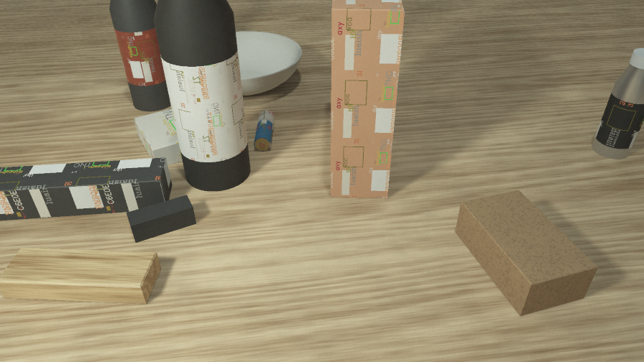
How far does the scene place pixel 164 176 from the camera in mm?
545

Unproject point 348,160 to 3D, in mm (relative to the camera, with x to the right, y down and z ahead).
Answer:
(28, -21, 530)

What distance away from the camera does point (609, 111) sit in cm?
59.9

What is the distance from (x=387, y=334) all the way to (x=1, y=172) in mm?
431

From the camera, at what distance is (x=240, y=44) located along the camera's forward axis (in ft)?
2.76

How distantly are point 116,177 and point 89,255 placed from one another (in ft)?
0.32

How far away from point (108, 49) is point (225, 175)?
19.46 inches

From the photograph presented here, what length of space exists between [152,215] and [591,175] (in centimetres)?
49.3

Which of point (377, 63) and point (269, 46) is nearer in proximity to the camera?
point (377, 63)

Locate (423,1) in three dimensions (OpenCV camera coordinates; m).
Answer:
(0.225, -0.398, 1.119)

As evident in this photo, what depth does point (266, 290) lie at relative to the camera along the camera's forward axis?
1.487 feet

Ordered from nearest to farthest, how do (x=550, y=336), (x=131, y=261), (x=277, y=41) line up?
(x=550, y=336) < (x=131, y=261) < (x=277, y=41)

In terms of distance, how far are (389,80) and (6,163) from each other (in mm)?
475

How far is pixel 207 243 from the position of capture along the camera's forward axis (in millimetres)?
502

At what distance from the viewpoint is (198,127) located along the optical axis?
0.52 metres

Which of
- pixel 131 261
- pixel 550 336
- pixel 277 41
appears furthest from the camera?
pixel 277 41

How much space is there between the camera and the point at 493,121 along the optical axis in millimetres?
692

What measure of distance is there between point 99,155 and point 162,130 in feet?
0.28

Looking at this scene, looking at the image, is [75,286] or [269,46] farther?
[269,46]

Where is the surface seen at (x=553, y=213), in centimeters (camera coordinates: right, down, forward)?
(24.6, 3.5, 53.6)

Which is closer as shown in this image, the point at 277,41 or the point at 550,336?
the point at 550,336

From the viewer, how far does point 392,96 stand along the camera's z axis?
19.04 inches

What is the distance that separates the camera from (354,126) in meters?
0.51
